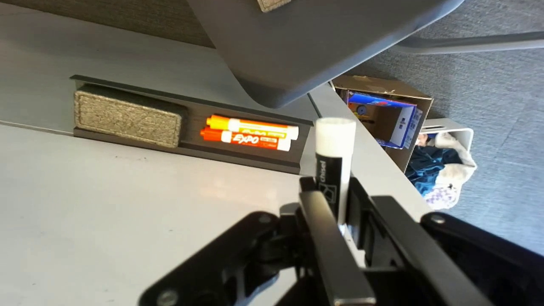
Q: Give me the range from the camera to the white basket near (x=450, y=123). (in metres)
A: 1.389
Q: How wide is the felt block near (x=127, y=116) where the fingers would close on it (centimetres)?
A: 5.8
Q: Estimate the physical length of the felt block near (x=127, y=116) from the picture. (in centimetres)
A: 13.1
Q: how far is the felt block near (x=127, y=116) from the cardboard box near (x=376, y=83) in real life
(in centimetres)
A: 103.9
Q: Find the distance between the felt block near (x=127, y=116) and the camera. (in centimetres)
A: 38.9
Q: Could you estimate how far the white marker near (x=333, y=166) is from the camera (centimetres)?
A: 14.5
